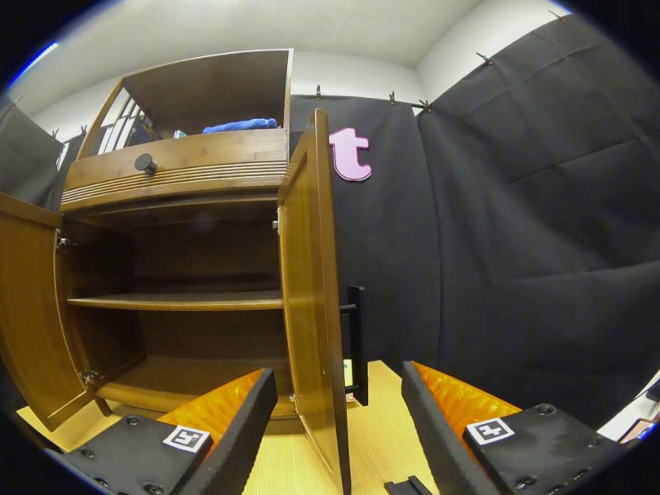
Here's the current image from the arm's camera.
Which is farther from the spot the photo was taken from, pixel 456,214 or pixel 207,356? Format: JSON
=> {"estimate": "pixel 456,214"}
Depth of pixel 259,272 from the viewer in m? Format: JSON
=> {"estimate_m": 0.789}
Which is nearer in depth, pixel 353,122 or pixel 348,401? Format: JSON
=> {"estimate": "pixel 348,401"}
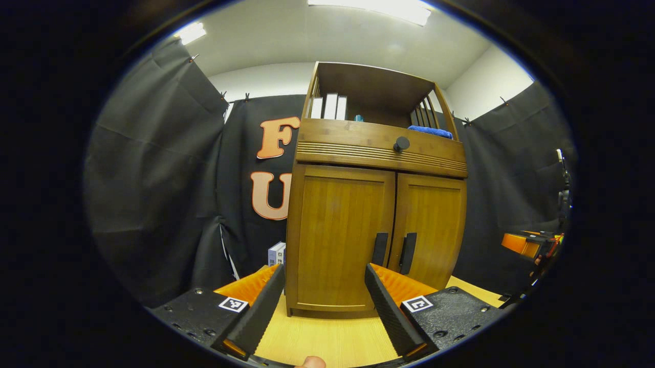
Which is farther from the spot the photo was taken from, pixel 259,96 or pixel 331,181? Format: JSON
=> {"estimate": "pixel 259,96"}
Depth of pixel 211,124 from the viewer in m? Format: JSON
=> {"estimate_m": 0.805}
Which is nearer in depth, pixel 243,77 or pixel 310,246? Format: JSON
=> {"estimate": "pixel 310,246"}
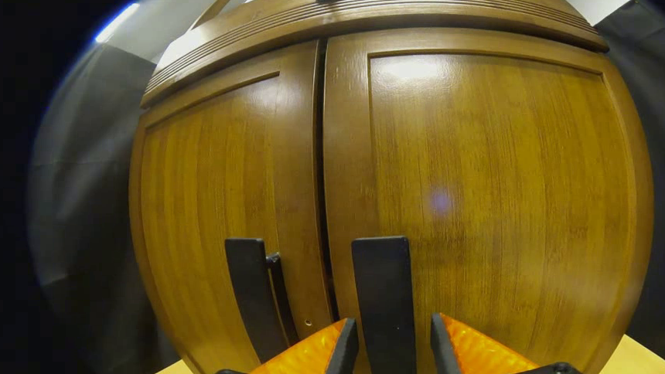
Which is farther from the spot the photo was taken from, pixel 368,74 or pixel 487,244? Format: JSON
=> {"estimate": "pixel 368,74"}
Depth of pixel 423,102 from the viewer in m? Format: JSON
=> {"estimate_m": 0.150}
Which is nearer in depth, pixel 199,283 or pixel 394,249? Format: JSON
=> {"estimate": "pixel 394,249"}
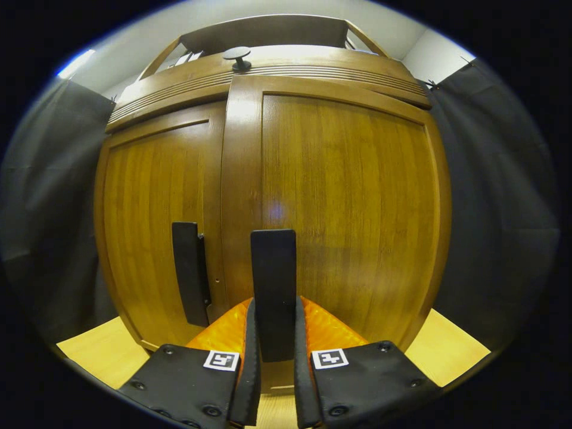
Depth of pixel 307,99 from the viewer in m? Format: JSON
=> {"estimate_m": 0.169}
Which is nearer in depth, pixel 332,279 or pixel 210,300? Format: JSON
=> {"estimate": "pixel 332,279"}
